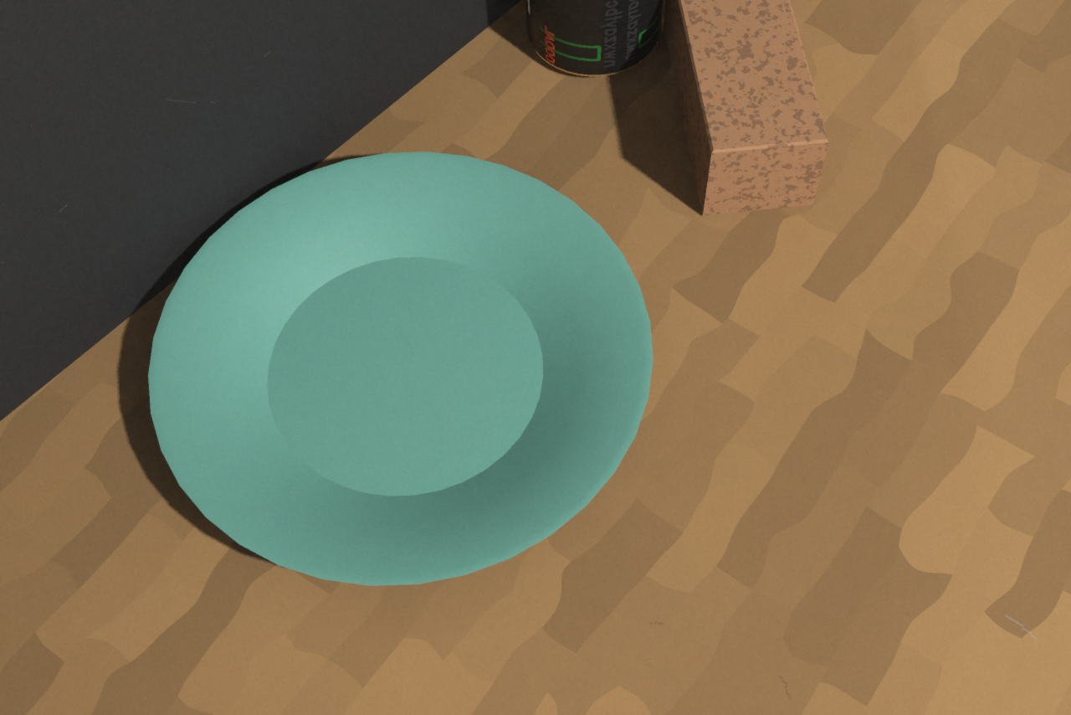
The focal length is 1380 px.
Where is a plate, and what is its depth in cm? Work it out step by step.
Pixel: (400, 368)
Edge pixels: (157, 438), (642, 299)
Size in pixels = √((642 - 157)² + (438 - 299)²) = 505 px
Actual size ≈ 16.4 cm
Depth = focal length × actual size / size in pixels = 1380 × 16.4 / 505 = 44.8 cm
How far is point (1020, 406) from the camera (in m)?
0.460
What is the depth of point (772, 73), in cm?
48.9
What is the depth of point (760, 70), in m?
0.489
